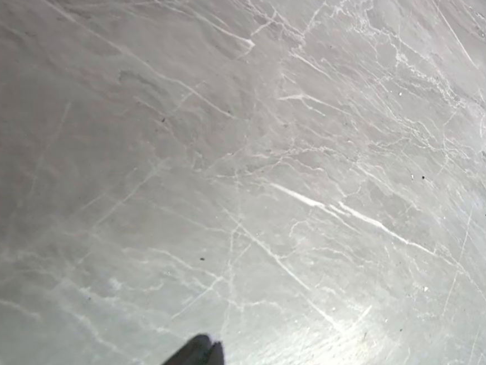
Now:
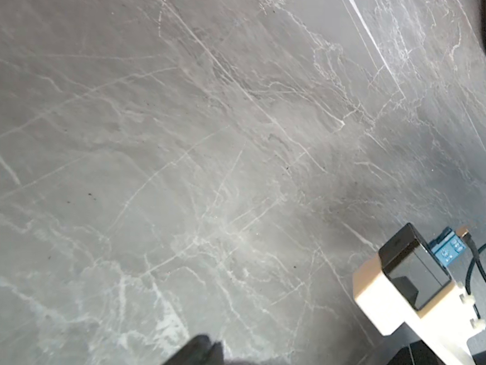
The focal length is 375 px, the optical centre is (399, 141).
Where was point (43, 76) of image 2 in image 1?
out of view
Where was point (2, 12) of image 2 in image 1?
out of view
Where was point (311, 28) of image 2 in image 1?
out of view
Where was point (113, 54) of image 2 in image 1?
out of view
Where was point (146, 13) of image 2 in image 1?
out of view
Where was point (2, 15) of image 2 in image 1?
out of view
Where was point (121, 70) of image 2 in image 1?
out of view
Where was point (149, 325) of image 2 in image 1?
out of view
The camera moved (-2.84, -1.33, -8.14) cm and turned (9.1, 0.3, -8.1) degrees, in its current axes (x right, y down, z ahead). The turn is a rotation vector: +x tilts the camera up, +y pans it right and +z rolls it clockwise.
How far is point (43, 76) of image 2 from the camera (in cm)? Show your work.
Same point in image 1: out of view, so can't triangulate
Depth ≈ 16.7 cm
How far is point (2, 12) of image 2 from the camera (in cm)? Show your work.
Same point in image 1: out of view, so can't triangulate
Depth ≈ 16.0 cm
